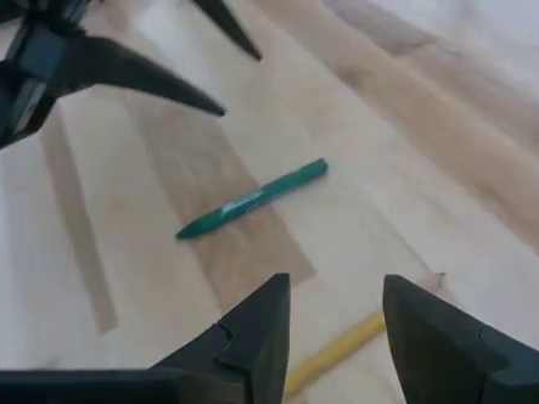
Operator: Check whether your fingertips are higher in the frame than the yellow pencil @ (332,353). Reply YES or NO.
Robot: YES
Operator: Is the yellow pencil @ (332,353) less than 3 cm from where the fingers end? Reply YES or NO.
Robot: NO
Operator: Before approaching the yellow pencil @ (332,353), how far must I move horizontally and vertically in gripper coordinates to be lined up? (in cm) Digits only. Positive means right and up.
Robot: (0.2, -4.9)
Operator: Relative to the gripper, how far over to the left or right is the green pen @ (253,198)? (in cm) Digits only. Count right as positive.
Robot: -3.5
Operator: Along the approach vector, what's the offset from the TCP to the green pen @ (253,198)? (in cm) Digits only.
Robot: 10.3
